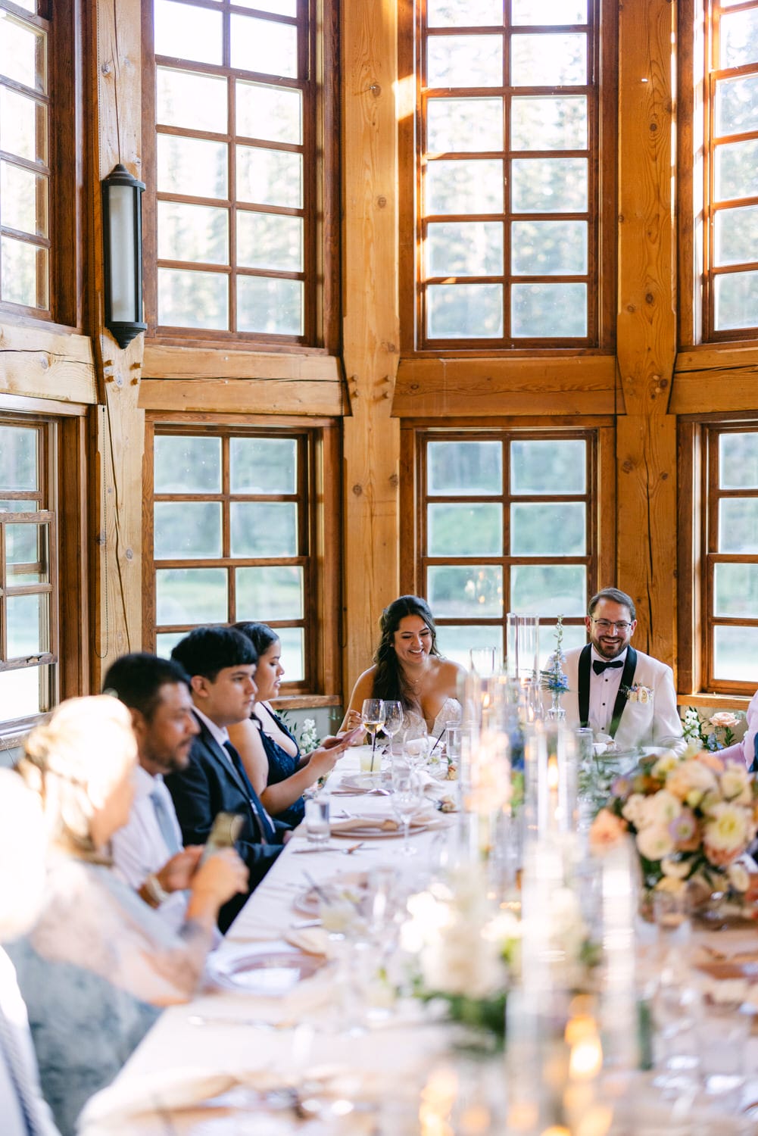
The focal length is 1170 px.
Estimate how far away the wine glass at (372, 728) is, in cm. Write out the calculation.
Edge pixels: (372, 698), (372, 771)
True size ≈ 22.1 cm
Size in pixels = 771 - 698 = 73 px
Distance from the camera = focal length × true size / size in pixels = 1170 × 22.1 / 73 = 354.2 cm
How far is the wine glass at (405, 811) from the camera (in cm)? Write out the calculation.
Edge pixels: (407, 762), (405, 852)
True size ≈ 19.3 cm
Size in pixels = √((407 - 405)² + (852 - 762)²) = 90 px
Distance from the camera = focal length × true size / size in pixels = 1170 × 19.3 / 90 = 250.9 cm
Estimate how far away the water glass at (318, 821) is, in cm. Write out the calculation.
Edge pixels: (317, 797), (317, 844)
True size ≈ 9.6 cm
Size in pixels = 844 - 797 = 47 px
Distance from the camera = focal length × true size / size in pixels = 1170 × 9.6 / 47 = 239.0 cm
